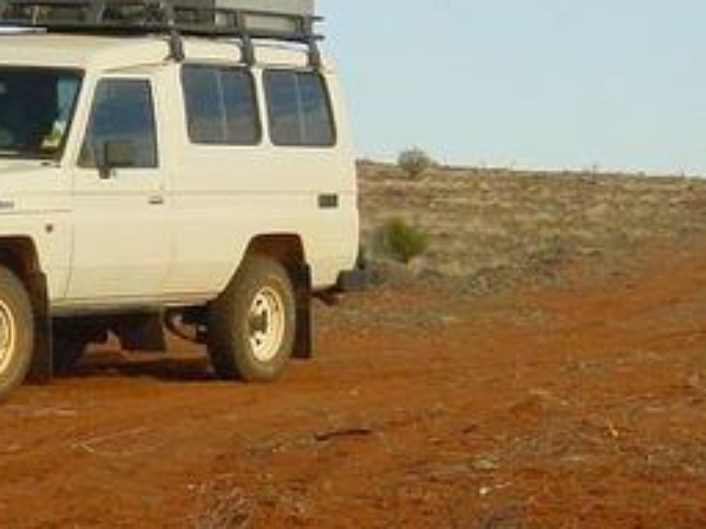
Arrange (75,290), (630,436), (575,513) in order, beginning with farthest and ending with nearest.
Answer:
(75,290), (630,436), (575,513)

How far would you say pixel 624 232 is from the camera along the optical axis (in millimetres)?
50163

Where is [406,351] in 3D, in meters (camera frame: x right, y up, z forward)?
(0.39, -0.63, 21.64)

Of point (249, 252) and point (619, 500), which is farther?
point (249, 252)

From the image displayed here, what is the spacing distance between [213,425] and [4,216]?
1945mm

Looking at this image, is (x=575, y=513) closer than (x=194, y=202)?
Yes

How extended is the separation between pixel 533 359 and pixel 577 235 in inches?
1101

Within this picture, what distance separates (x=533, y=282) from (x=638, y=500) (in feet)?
70.7

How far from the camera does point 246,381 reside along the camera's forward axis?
728 inches

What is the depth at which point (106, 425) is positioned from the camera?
15207 millimetres

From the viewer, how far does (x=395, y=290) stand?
98.4 ft

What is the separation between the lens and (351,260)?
19378mm

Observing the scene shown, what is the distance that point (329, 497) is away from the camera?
12.5 m

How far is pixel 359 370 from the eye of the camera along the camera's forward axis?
64.1ft

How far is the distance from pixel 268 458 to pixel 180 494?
43.5 inches

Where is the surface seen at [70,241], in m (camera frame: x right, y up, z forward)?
(-1.58, 0.13, 16.69)

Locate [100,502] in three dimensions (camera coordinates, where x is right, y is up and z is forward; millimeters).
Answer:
(-1046, -990, 12374)

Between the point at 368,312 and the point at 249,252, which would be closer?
the point at 249,252

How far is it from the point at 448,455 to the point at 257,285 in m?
5.01

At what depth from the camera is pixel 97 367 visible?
19755mm

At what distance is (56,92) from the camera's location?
16.9 meters

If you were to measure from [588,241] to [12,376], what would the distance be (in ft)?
98.9

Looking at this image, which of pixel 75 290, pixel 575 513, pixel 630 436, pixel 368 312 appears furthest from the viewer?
pixel 368 312
